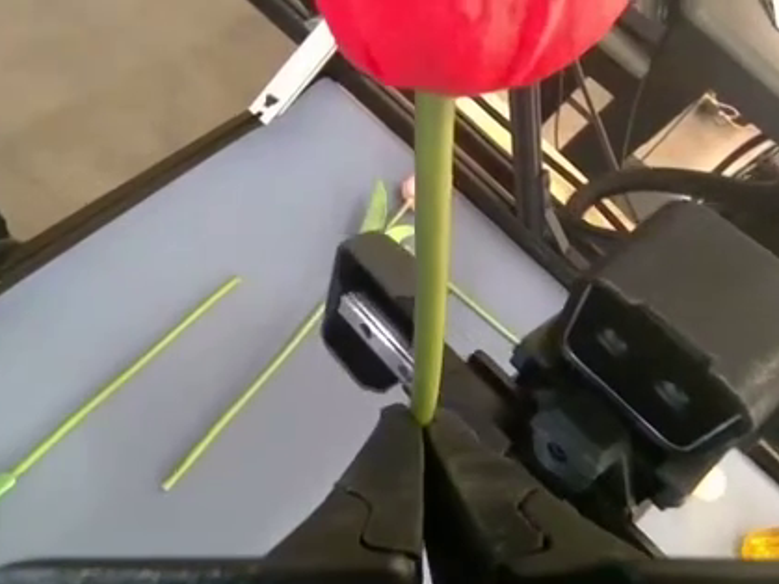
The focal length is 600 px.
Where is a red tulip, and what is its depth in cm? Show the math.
Location: (456, 45)
Opposite edges: (339, 45), (592, 45)
Span in pixels = 592 − 339 = 253 px
Physical span ≈ 3.2 cm
Depth = focal length × physical span / span in pixels = 600 × 3.2 / 253 = 7.6 cm
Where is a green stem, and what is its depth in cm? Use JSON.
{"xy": [435, 106], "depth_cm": 7.9}
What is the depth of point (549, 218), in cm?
54.4
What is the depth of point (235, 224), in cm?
41.9
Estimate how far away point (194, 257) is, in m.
0.392
